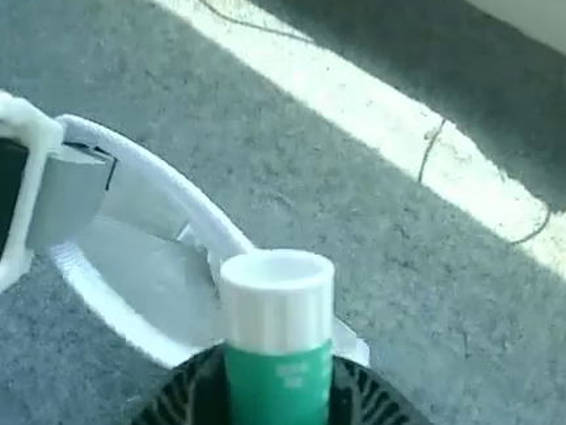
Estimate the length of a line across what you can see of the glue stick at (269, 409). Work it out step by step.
True size ~ 1.9 cm
Edge pixels: (232, 409), (328, 409)
Apparent size = 328 - 232 = 96 px
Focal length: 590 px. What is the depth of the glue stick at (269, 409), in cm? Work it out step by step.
Depth = focal length * true size / apparent size = 590 * 1.9 / 96 = 11.7 cm
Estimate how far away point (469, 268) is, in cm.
39.3
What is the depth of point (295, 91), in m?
0.435
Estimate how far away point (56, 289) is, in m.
0.368
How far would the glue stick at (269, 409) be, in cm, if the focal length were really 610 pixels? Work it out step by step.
Depth = focal length * true size / apparent size = 610 * 1.9 / 96 = 12.1 cm
